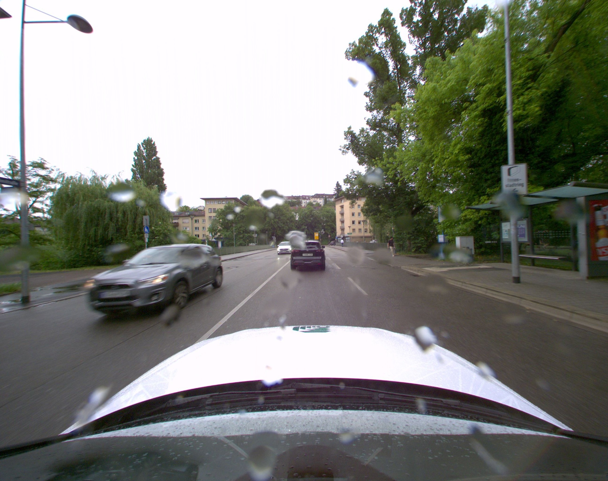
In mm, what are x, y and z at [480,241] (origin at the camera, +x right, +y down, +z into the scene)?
(9576, 129, 12626)

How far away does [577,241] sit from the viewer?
21.9ft

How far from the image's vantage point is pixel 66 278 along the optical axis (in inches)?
503

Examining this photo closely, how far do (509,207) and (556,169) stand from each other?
3.18 metres

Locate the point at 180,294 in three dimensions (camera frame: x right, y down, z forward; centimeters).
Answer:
(-312, 134, 556)

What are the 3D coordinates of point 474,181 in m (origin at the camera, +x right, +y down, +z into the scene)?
(10.46, -3.59, 14.29)

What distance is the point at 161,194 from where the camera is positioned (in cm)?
2401

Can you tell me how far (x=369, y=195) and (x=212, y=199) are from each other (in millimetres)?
70227

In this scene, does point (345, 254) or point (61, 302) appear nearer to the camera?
point (61, 302)

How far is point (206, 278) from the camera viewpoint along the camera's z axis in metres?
7.09

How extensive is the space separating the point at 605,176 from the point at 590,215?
15.5 feet

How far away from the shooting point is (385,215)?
27.3 metres

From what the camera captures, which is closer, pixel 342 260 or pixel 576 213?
pixel 576 213

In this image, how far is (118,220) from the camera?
18374 millimetres

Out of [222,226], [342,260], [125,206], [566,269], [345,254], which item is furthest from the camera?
[222,226]

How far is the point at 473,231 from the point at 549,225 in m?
3.56

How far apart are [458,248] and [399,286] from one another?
712 cm

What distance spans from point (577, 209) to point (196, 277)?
11.2 metres

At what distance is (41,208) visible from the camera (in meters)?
21.2

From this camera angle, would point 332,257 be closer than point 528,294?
No

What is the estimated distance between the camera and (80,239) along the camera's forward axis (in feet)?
61.6

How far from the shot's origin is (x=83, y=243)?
18.8m

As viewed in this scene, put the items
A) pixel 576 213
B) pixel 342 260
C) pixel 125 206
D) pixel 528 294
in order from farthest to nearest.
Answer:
1. pixel 125 206
2. pixel 342 260
3. pixel 576 213
4. pixel 528 294
